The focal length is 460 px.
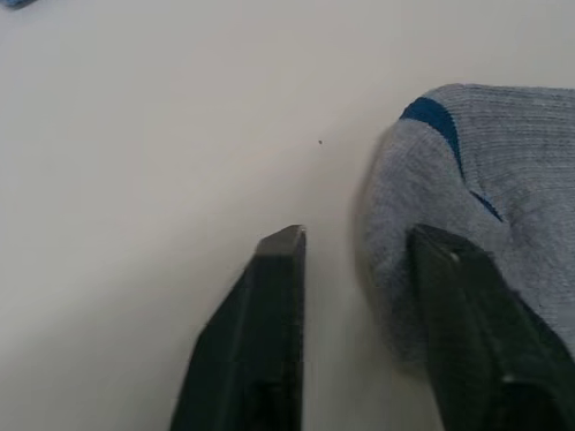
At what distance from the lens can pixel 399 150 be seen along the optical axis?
107mm

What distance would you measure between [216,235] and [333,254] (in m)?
0.026

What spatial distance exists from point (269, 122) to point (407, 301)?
0.056m

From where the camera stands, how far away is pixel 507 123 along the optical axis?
0.114 m

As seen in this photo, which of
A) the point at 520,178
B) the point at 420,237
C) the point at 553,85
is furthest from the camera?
the point at 553,85

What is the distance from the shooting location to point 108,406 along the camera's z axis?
8.4cm

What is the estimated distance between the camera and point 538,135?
4.56 inches

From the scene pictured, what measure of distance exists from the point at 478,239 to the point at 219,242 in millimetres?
59

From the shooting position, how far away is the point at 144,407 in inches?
3.32

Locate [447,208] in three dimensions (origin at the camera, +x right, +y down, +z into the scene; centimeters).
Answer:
(3.7, -0.2, 10.3)

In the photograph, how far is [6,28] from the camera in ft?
0.411

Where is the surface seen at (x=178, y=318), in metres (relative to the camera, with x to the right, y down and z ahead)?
(-0.021, 0.020, 0.092)

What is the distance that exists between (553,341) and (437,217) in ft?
0.145

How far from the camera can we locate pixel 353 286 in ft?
0.317

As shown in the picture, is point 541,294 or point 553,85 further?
point 553,85

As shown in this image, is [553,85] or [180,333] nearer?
[180,333]

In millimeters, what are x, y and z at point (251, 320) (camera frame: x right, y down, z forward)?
(-5, 15, 67)

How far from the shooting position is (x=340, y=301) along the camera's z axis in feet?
0.312

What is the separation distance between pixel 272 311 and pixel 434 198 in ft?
0.176

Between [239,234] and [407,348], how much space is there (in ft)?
0.140

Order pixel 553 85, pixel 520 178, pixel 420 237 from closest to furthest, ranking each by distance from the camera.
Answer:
pixel 420 237, pixel 520 178, pixel 553 85

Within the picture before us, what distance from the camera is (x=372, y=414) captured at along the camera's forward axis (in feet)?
0.287
